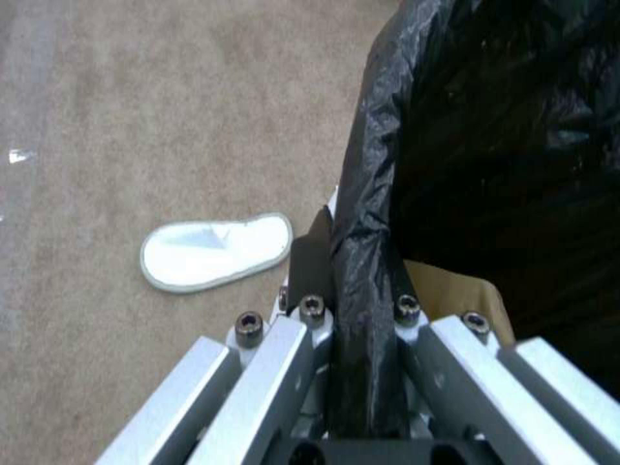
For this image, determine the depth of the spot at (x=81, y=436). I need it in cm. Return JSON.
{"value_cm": 44.5}

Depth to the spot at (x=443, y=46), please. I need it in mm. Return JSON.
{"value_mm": 142}

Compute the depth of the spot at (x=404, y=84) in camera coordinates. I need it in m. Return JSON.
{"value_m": 0.116}

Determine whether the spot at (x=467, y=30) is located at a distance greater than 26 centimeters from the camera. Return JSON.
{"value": false}

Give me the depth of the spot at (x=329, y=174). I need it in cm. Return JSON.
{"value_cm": 69.9}

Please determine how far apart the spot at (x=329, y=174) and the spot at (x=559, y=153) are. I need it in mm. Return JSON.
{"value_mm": 524}

